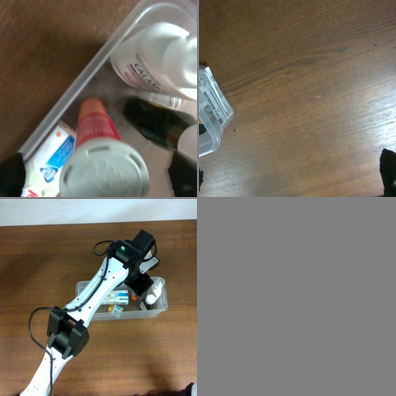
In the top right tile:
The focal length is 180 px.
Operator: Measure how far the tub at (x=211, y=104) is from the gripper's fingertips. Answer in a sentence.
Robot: The Euclidean distance from the gripper fingertips to the tub at (x=211, y=104) is 203 millimeters.
